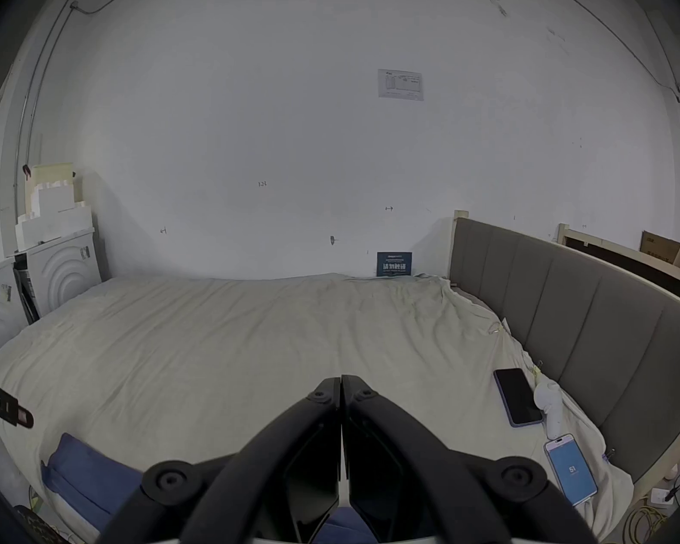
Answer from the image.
[INFO] the point at [325, 343] depth value: 64.3 centimeters.
[INFO] the point at [464, 86] depth (from camera): 92.1 centimeters.
[INFO] point-to-point distance the point at [310, 408]–the point at [450, 154]: 128.7 centimeters.
[INFO] distance from camera to the point at [412, 133]: 102.5 centimeters.
